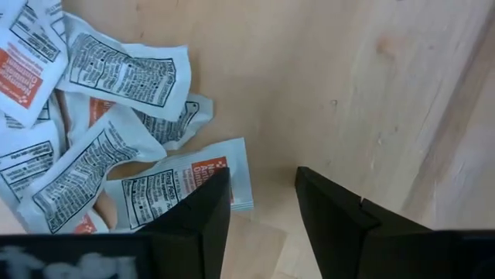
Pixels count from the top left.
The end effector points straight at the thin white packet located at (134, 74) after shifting 5 cm left and 4 cm up.
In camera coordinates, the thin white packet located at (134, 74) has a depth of 10 cm.
